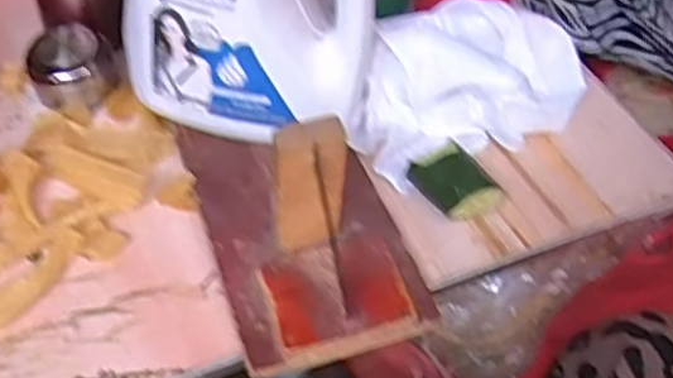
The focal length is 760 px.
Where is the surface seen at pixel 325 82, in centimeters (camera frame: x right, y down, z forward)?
(-0.7, -7.0, 49.8)

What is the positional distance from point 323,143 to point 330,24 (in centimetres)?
12.4

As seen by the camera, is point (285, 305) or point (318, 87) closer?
point (285, 305)

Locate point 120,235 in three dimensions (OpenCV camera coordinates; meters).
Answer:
(-0.140, 0.030, 0.493)

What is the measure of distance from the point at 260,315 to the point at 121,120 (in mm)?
210

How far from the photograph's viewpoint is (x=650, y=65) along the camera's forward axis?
40.68 inches

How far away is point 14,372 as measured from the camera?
16.93 inches

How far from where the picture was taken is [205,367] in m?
0.438

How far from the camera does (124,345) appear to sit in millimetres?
445

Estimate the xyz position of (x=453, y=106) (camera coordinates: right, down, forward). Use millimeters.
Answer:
(87, -61, 562)

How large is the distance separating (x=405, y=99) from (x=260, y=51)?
0.446 feet

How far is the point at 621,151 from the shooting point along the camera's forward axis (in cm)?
57.9

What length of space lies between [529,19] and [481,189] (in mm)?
167

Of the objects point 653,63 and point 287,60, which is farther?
point 653,63

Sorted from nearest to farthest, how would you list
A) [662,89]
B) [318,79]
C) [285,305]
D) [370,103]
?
[285,305]
[318,79]
[370,103]
[662,89]

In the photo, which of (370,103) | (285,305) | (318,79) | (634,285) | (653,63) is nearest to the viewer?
(285,305)

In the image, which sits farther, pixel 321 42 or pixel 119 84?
pixel 119 84

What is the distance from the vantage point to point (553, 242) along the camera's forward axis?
0.519 meters

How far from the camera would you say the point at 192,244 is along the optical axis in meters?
0.503

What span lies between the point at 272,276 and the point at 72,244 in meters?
0.134

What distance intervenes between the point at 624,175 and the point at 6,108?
465mm

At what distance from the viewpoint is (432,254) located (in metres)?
0.502

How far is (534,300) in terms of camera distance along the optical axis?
989 millimetres
